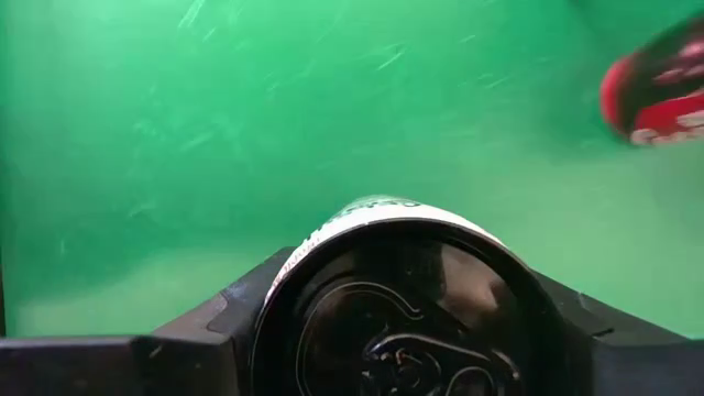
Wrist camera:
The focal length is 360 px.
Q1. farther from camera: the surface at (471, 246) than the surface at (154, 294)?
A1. no

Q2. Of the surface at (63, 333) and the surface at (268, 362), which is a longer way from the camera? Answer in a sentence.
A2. Given the surface at (63, 333) and the surface at (268, 362), the farther one from the lens is the surface at (63, 333).

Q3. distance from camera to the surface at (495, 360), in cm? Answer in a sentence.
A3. The camera is separated from the surface at (495, 360) by 7.4cm.

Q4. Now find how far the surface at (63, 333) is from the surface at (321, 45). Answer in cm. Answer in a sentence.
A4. From the surface at (321, 45) to the surface at (63, 333) it is 29.6cm.

